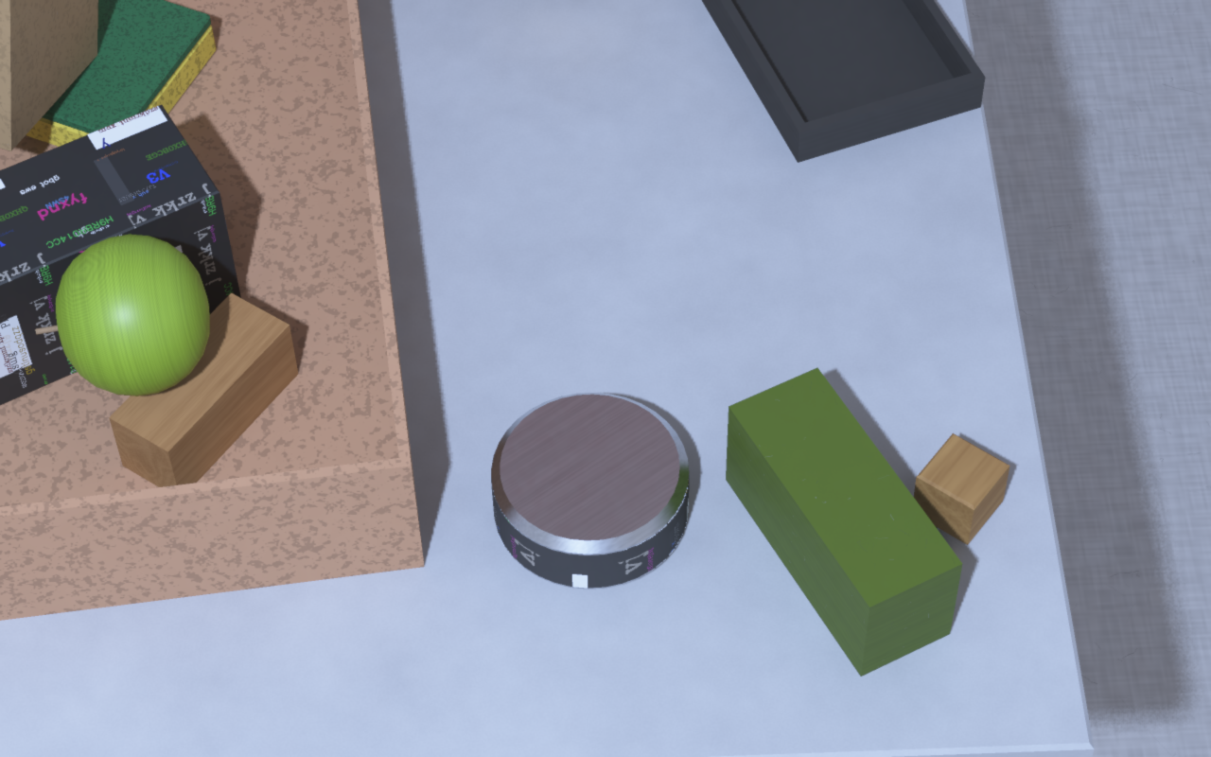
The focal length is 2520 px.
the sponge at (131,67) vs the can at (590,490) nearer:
the can
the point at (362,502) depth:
1044 mm
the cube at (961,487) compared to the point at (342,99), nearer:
the cube at (961,487)
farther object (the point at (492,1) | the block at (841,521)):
the point at (492,1)
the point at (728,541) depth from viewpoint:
1093 mm
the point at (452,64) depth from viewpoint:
1272 mm
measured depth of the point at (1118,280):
2101 mm
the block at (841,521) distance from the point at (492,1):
399 mm
